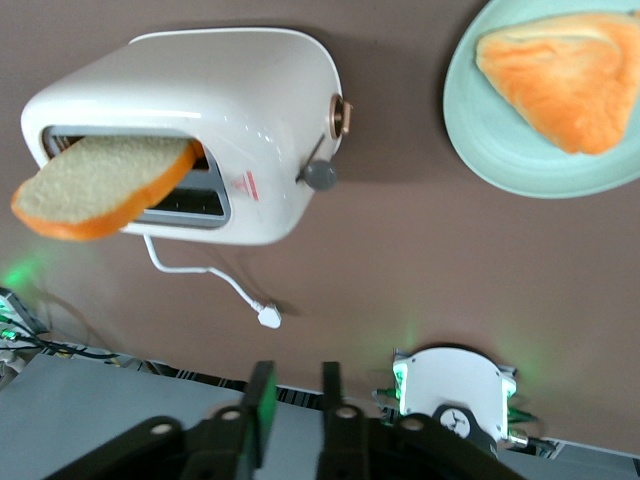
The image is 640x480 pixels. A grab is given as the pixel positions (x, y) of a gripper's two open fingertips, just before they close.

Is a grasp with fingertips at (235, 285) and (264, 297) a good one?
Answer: No

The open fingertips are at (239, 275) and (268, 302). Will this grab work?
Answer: No

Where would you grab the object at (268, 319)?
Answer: [[225, 281], [249, 273]]

